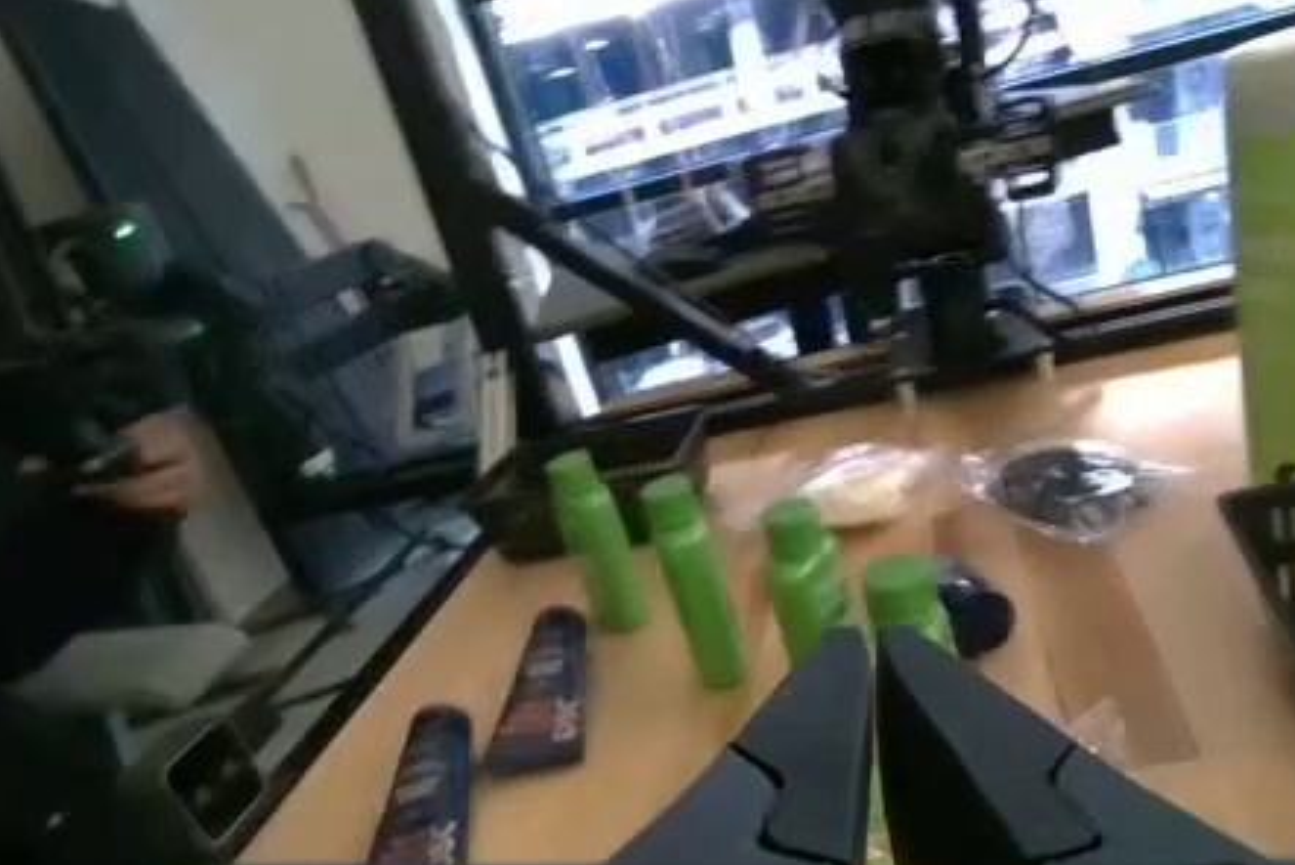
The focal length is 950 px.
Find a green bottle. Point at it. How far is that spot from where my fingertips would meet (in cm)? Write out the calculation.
Where the fingertips would meet: pixel (885, 658), depth ≈ 10.9 cm
Green bottle: pixel (672, 505), depth ≈ 41.3 cm
Ahead = object depth - fingertip depth = 41.3 - 10.9 = 30.4 cm
Right of the fingertips ≈ -6.3 cm
Down from the fingertips ≈ -1.4 cm
Total distance = √(ahead² + right² + down²) = √(30.4² + (-6.3)² + (-1.4)²) = 31.1 cm
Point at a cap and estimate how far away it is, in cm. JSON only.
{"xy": [789, 523], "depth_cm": 35.7}
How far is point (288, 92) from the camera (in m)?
3.088
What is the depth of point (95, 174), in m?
2.364
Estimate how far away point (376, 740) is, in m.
0.471
